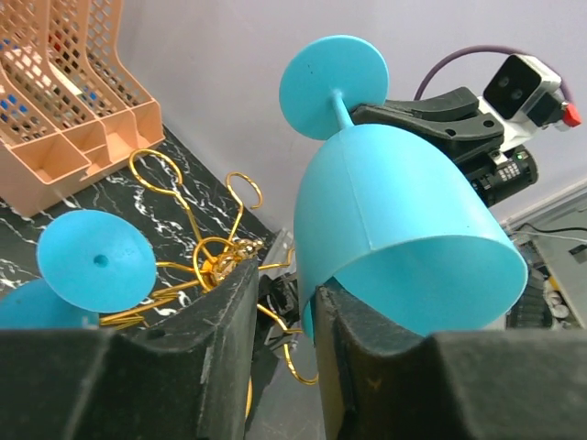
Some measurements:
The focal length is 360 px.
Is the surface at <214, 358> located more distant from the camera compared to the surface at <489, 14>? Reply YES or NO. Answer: NO.
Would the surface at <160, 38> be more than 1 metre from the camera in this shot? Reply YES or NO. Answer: NO.
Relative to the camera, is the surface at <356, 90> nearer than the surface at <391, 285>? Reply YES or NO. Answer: NO.
